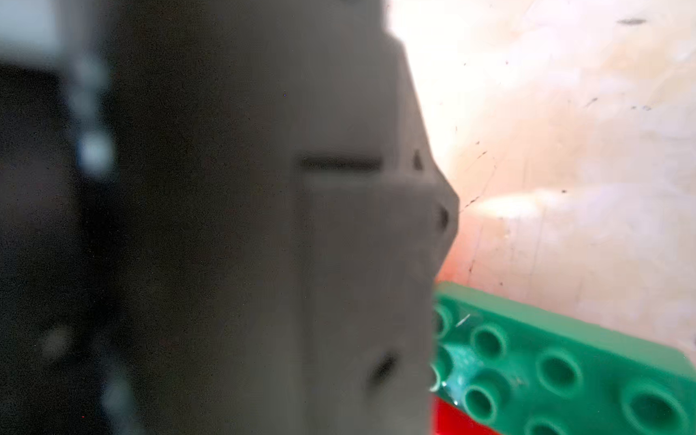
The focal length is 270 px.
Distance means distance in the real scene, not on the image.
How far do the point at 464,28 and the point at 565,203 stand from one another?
85mm

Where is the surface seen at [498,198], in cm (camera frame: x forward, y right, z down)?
(11.3, 6.4, -0.7)

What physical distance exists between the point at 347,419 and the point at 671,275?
0.362 feet

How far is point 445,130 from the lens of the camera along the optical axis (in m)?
0.129

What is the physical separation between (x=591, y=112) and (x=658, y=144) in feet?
0.069

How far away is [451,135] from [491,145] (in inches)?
0.73

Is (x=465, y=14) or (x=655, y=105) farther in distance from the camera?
(x=465, y=14)

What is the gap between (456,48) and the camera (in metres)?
0.126

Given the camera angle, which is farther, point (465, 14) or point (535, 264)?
point (465, 14)

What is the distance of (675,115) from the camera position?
8.1 cm

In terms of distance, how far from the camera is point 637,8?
0.285 ft

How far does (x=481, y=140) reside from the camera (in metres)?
0.118

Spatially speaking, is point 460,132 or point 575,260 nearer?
point 575,260

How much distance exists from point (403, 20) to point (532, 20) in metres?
0.064

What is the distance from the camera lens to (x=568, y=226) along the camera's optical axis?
9.8 centimetres

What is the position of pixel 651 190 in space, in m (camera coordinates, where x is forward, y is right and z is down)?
(0.084, 0.097, -0.008)

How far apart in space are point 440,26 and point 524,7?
0.118 ft

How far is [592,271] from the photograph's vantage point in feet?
0.305

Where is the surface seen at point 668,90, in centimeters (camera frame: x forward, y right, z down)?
(8.2, 10.1, -3.7)

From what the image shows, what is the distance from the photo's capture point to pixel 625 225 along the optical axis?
8.8 cm

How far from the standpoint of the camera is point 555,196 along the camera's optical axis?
0.100 m
